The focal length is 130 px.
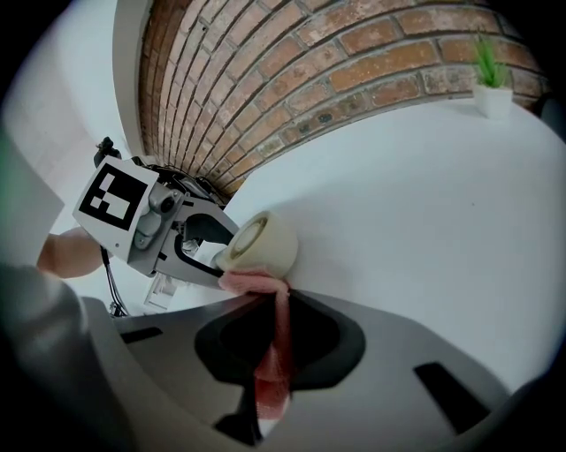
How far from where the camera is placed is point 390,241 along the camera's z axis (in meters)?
0.086

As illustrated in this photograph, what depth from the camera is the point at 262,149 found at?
424mm

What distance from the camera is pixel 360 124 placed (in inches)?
8.84

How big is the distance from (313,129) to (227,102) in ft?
0.897

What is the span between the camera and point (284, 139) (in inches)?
14.31

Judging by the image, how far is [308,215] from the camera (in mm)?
165

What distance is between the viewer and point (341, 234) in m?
0.119

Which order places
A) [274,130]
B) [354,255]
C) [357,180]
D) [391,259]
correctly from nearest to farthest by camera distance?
[391,259] < [354,255] < [357,180] < [274,130]

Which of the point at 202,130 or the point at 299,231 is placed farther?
the point at 202,130

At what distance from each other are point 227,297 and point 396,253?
0.193m

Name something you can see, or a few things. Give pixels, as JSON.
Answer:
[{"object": "cloth", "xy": [252, 283]}]

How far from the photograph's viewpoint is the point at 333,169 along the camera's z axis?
7.44 inches

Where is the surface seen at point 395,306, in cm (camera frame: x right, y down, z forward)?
(7.0, 5.3, 6.0)

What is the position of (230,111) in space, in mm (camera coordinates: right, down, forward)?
(-165, -348, 330)

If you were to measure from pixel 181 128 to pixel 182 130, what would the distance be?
10 millimetres

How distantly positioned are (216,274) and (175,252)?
0.053 meters

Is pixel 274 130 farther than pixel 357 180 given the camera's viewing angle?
Yes

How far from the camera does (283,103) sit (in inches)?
10.66
